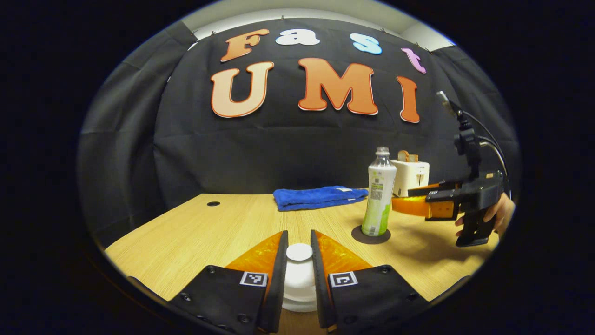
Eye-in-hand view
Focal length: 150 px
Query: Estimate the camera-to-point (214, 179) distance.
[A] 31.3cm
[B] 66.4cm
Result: B
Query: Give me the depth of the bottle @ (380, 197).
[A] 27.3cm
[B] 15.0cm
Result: A
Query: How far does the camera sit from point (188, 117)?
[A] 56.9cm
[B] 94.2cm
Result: A
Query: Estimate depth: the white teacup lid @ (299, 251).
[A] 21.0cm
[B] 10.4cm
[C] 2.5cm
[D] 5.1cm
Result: B
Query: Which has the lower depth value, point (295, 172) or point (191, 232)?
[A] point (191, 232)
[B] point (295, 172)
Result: A
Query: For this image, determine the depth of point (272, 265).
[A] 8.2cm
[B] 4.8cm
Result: A
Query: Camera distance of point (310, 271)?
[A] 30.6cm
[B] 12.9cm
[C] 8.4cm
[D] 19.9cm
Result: C
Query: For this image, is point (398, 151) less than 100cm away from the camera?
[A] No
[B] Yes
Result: B
